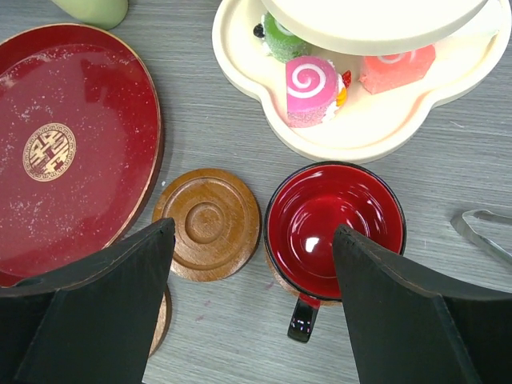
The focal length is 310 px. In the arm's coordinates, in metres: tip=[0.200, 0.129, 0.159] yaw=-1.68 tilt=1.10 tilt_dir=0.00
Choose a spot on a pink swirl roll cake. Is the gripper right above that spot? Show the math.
Pink swirl roll cake: at (308, 88)
Where the gripper would land: (270, 238)
Gap right in the picture ≈ 0.025 m
Gap up in the picture ≈ 0.137 m
Picture right, in the arm's axes = (cos(yaw), sin(yaw)) = (cos(-1.68), sin(-1.68)) = (-0.109, -0.994)
Picture up, in the arm's axes = (-sin(yaw), cos(yaw)) = (0.994, -0.109)
Move = gap right * picture right + gap up * picture up = 0.025 * (-0.109, -0.994) + 0.137 * (0.994, -0.109) = (0.133, -0.040) m
Target = tip + move = (0.200, 0.129) + (0.133, -0.040) = (0.333, 0.089) m
Length of the move = sqrt(0.133^2 + (-0.040)^2) = 0.139 m
Lined up (within 0.02 m)? 0.139 >= 0.02, so no
